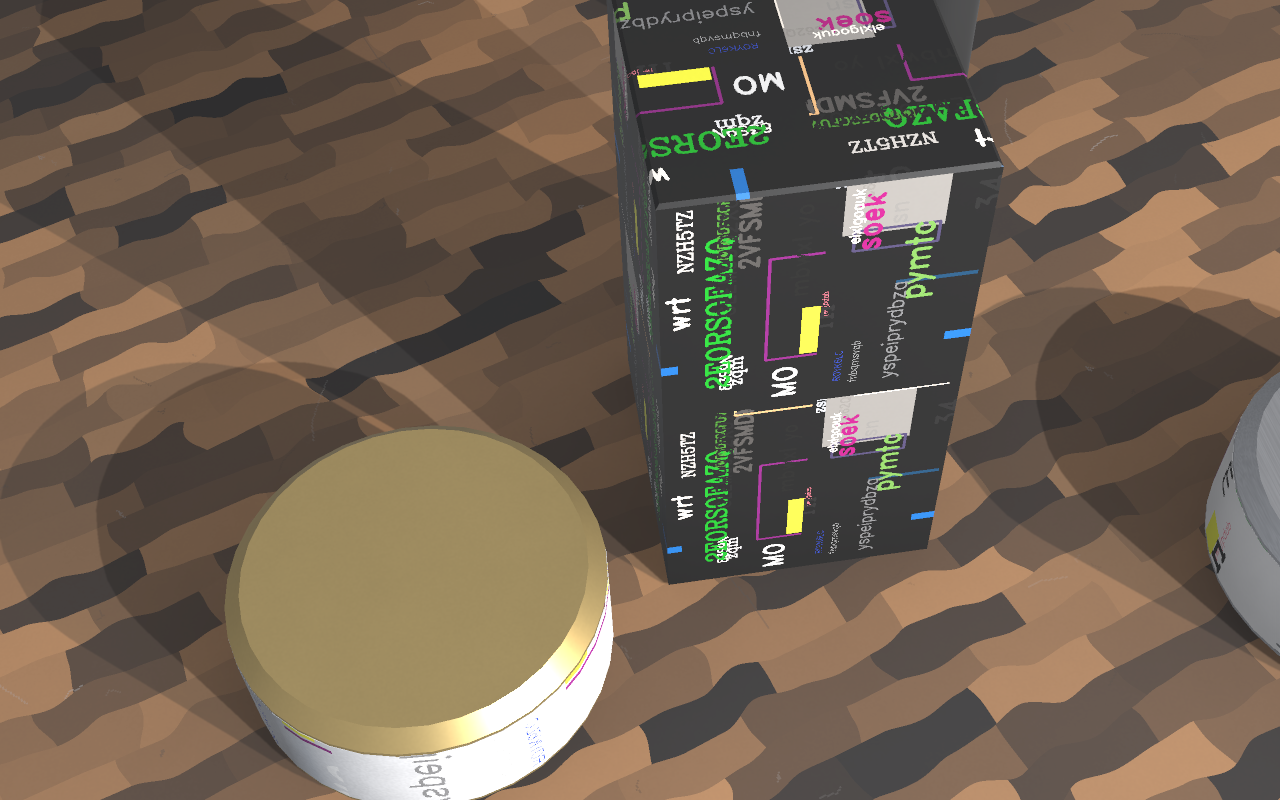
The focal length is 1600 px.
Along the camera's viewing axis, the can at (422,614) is 13.6 inches out.
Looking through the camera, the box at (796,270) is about 12.0 inches away.
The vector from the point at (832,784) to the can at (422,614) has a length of 3.9 inches.
